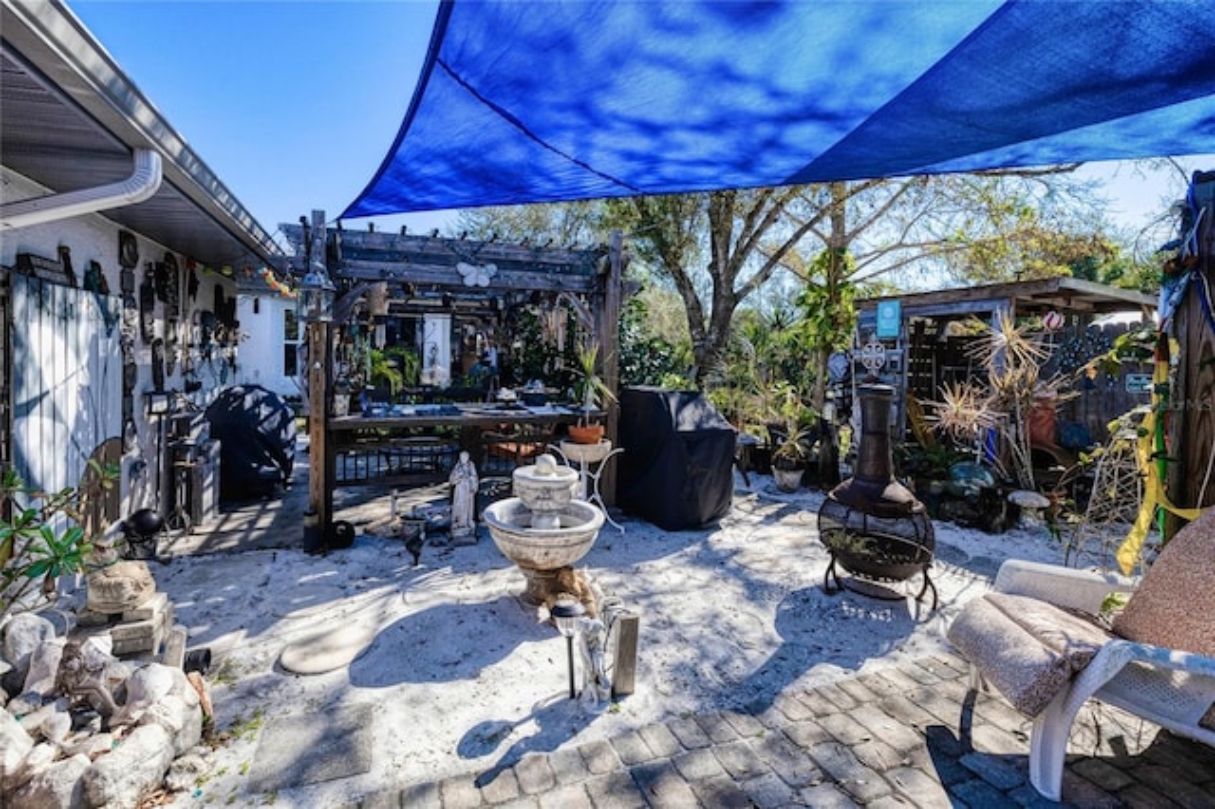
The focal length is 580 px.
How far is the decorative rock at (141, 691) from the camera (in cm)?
229.7
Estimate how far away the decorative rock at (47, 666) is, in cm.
232.8
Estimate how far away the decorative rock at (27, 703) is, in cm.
220.3
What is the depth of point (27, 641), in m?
2.449
